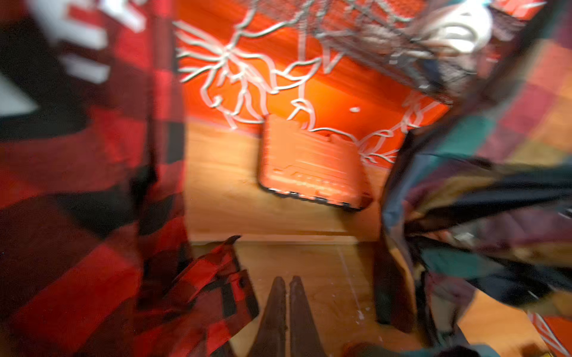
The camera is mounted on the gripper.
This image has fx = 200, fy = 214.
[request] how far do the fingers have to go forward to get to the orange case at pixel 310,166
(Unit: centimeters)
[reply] The orange case at pixel 310,166 is 33.2 centimeters ahead.
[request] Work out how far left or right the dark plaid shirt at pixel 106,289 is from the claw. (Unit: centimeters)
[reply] Something like 9.5 centimeters left.
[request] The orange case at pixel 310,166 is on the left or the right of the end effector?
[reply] Should be right.
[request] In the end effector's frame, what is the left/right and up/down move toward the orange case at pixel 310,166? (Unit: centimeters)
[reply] It's 4.7 centimeters right and 9.8 centimeters down in the gripper's frame.
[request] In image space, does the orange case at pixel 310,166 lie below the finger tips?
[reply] No.
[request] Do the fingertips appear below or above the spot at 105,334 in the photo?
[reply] In the photo, the fingertips are above the spot at 105,334.
